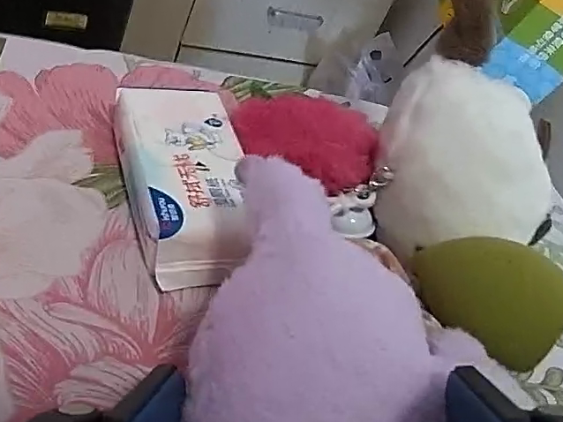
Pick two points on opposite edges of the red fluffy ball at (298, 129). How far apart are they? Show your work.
Actual size ≈ 5.6 cm
Opposite edges: (240, 101), (373, 167)
Apparent size = √((373 - 240)² + (167 - 101)²) = 148 px
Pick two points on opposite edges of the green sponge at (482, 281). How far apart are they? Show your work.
Actual size ≈ 5.0 cm
Opposite edges: (431, 247), (560, 335)
Apparent size = √((560 - 431)² + (335 - 247)²) = 156 px
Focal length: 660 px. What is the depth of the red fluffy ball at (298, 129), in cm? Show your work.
Depth = focal length · actual size / apparent size = 660 · 5.6 / 148 = 25.0 cm
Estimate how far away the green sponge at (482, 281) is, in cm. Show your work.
Depth = focal length · actual size / apparent size = 660 · 5.0 / 156 = 21.2 cm
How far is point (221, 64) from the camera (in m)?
1.08
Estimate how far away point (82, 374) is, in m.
0.17
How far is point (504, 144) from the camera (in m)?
0.23
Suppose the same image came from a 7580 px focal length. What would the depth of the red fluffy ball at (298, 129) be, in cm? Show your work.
Depth = focal length · actual size / apparent size = 7580 · 5.6 / 148 = 286.8 cm
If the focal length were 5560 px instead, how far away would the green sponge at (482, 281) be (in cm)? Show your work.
Depth = focal length · actual size / apparent size = 5560 · 5.0 / 156 = 178.2 cm
